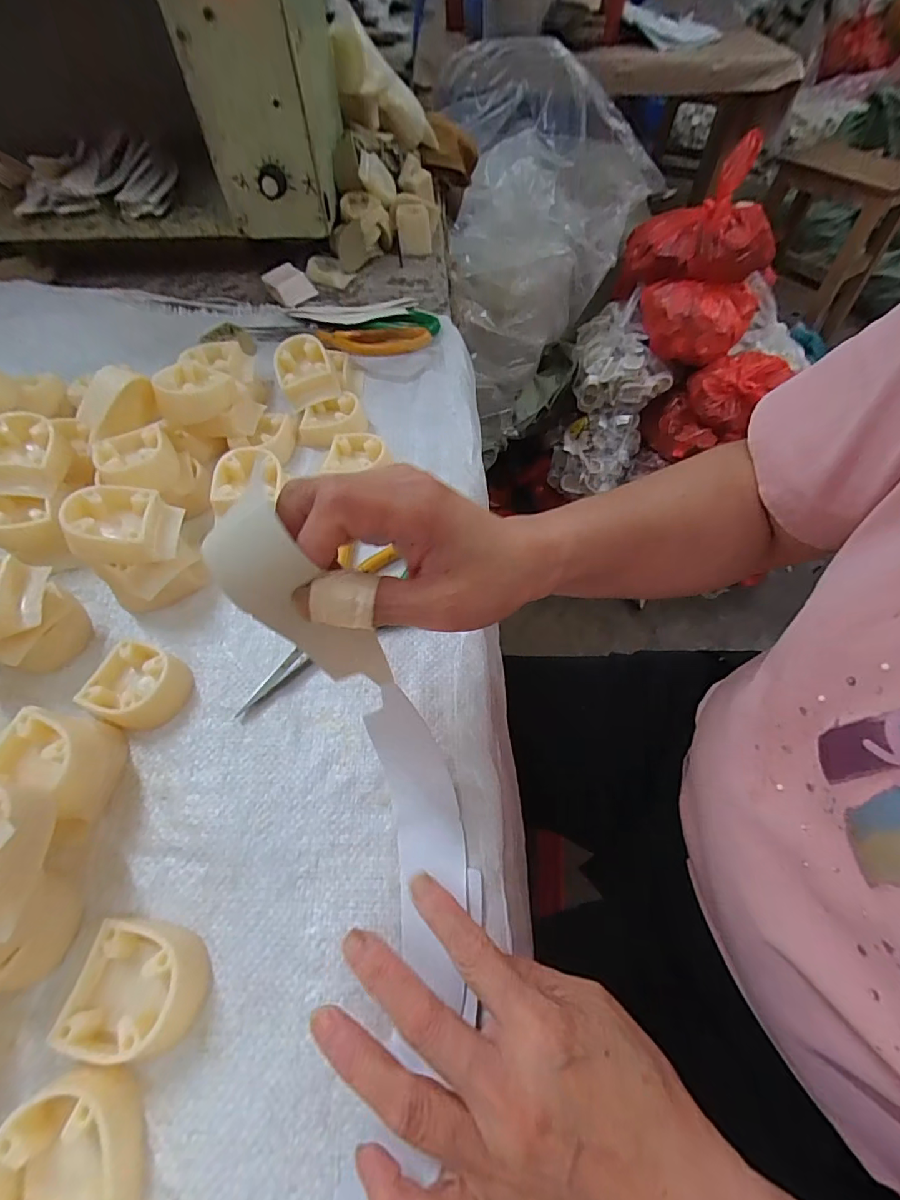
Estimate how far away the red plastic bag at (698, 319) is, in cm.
101.2
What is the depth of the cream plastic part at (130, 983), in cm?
21.9
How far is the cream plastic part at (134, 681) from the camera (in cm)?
29.5
